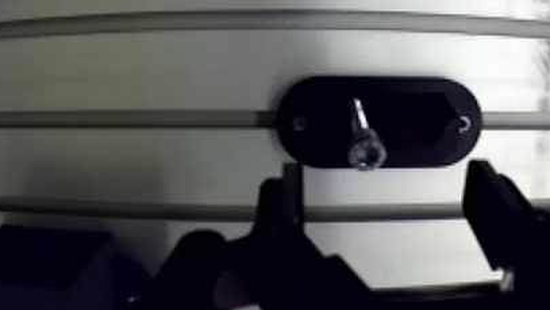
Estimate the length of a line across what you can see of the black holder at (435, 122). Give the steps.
Real size ≈ 10.6 cm
Opposite edges: (273, 123), (483, 123)
Size in pixels = 483 - 273 = 210 px
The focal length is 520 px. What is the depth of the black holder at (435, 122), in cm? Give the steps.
Distance = focal length × real size / size in pixels = 520 × 10.6 / 210 = 26.2 cm
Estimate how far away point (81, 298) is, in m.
0.215
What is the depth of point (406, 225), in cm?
27.3
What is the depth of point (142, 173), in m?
0.265
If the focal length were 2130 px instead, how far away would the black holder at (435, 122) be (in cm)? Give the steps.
Distance = focal length × real size / size in pixels = 2130 × 10.6 / 210 = 107.5 cm
